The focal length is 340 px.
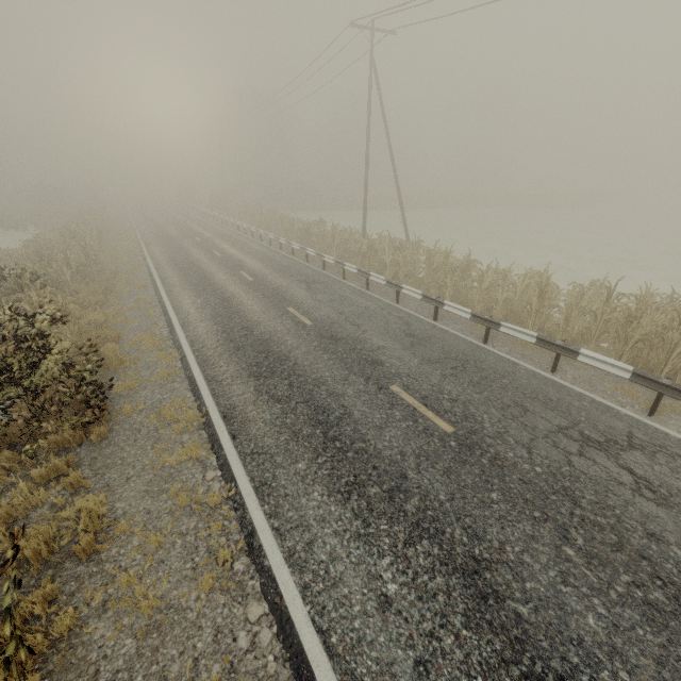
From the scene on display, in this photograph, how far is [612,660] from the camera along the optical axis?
11.0 feet

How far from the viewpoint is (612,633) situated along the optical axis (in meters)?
3.55

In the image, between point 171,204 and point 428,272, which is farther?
point 171,204

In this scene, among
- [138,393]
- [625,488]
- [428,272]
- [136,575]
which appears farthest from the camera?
[428,272]

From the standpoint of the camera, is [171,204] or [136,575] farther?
[171,204]

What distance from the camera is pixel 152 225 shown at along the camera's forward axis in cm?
3250

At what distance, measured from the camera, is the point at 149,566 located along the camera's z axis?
4473 millimetres

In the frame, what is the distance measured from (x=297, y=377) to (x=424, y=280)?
31.0 feet

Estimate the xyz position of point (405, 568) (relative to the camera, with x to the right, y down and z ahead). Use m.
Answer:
(0.81, 2.81, 4.19)

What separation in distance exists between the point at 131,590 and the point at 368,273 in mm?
11854

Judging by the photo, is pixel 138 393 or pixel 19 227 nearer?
pixel 138 393

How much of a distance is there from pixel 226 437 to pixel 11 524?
125 inches

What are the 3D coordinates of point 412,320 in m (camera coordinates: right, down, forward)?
(2.37, -0.65, 11.24)

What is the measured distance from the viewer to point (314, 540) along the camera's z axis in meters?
4.57

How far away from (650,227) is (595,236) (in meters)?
9.80

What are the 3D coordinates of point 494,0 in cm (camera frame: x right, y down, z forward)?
(669, -1480, 1482)

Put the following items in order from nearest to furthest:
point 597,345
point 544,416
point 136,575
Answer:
point 136,575 → point 544,416 → point 597,345

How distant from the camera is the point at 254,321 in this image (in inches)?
436

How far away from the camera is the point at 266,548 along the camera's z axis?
4.52 metres

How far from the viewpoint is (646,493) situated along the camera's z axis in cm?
510
